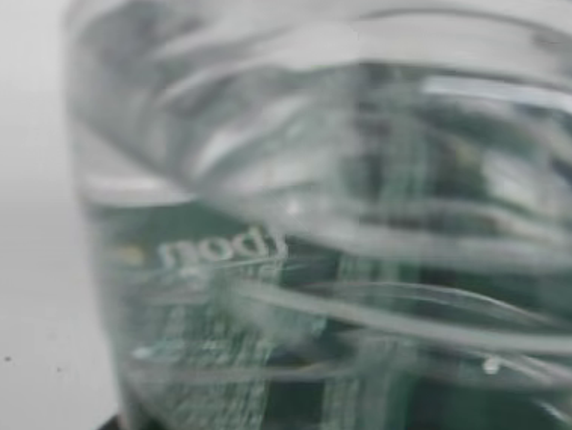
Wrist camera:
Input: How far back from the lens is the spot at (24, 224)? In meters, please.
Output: about 0.189 metres
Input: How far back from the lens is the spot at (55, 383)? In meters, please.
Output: about 0.146 metres
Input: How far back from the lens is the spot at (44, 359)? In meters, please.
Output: about 0.151 metres
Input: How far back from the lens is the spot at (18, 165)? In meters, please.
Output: about 0.210 metres
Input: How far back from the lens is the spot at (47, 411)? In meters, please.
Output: about 0.140 metres
